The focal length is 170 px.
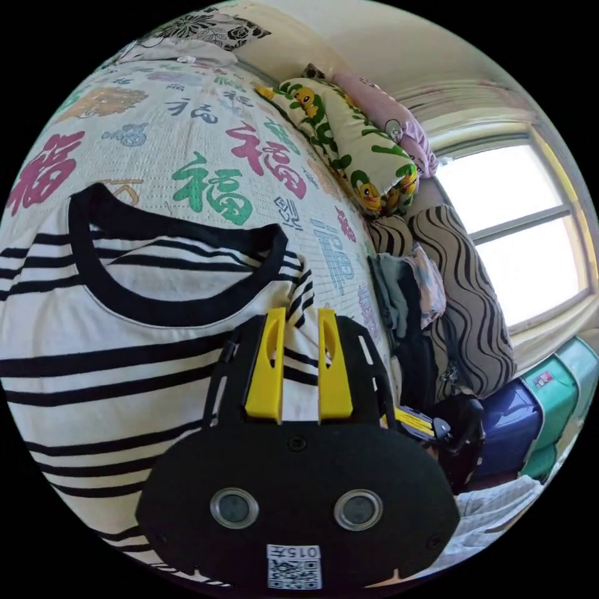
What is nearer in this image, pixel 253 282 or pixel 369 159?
pixel 253 282

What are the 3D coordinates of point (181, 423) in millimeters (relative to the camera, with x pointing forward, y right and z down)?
(108, -103, 101)

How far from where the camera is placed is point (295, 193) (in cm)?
36.5

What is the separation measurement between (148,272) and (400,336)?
79.1cm

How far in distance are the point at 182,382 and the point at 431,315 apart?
32.77 inches

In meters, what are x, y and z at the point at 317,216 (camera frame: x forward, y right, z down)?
(0.419, 0.039, -0.231)

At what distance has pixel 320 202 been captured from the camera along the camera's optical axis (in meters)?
0.474

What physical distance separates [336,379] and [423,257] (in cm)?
76.8

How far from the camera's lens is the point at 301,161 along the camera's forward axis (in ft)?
1.551

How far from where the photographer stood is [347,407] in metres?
0.061

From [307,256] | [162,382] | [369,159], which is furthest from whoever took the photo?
[369,159]

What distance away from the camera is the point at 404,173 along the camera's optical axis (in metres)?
0.588

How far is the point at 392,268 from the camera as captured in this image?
0.661 meters

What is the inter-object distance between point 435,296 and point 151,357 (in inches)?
33.82

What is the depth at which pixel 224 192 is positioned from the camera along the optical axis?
204 millimetres

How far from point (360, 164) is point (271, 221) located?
74.1 cm

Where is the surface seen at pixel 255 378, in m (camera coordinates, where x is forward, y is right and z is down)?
(0.073, -0.021, 0.033)

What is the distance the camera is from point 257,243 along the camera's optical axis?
0.703ft

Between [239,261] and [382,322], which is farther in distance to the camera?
[382,322]

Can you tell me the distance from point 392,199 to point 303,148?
2.258ft

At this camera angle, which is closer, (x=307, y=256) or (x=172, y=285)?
(x=172, y=285)

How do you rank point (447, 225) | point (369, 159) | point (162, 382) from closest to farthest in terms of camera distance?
point (162, 382), point (369, 159), point (447, 225)

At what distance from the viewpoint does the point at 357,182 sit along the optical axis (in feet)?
2.390
